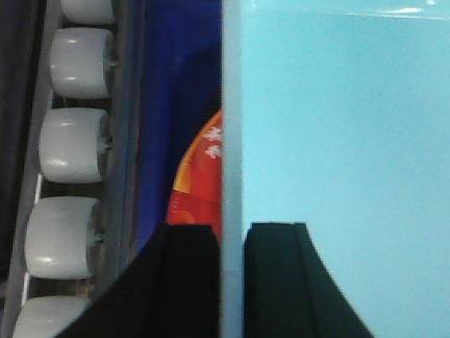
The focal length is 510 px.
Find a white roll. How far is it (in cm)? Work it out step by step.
Position in the image: (72, 138)
Endpoints: (40, 143), (105, 147)
Apparent size = √((105 - 40)² + (147 - 143)²) = 65 px
Real size ≈ 3.1 cm
Depth = focal length · real size / apparent size = 510 · 3.1 / 65 = 24.3 cm
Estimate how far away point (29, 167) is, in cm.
24.7
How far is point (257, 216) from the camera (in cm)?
21.4
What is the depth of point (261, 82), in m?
0.226
